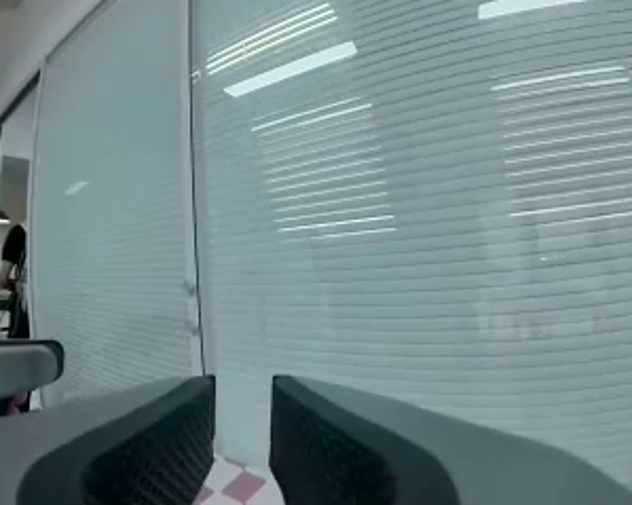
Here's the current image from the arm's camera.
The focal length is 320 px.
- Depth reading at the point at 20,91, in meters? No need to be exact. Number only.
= 1.35
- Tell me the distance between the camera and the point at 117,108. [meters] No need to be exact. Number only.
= 0.88
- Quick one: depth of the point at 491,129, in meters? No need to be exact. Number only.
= 0.51
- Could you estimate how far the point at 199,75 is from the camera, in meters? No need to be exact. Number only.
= 0.74
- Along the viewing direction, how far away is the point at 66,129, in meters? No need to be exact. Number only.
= 1.04
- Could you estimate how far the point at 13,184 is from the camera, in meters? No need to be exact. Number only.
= 1.62
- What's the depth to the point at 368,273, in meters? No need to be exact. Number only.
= 0.59
